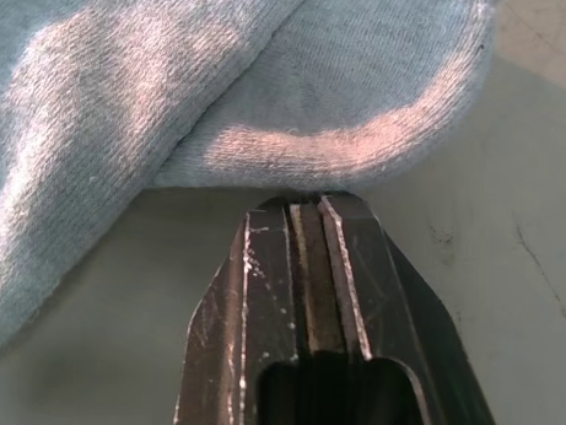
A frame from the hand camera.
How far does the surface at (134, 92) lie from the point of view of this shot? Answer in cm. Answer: 9.0 centimetres
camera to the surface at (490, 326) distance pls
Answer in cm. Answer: 9.1 centimetres
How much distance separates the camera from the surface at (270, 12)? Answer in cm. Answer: 9.2 centimetres
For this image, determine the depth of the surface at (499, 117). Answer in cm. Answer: 10.1 centimetres
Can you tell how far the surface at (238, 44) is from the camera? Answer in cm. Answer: 9.0 centimetres
